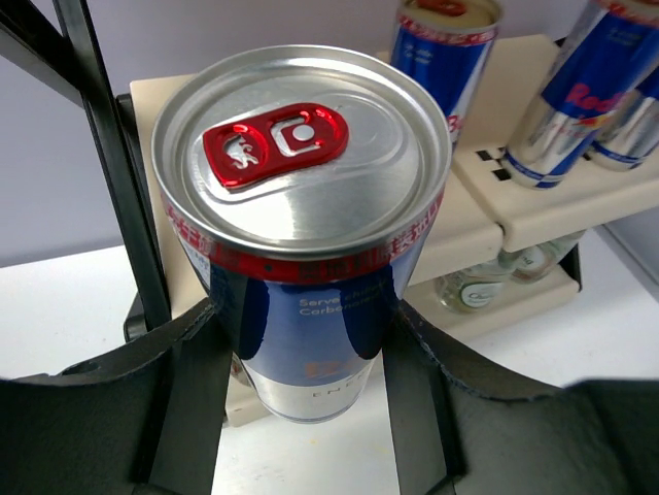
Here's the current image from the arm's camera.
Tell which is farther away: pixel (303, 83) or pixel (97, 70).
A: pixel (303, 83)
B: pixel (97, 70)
B
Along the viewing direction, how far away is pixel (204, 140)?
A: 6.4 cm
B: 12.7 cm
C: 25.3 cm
A
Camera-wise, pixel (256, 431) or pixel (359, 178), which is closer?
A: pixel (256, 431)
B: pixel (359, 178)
B
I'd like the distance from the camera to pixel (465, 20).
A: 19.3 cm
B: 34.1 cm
A
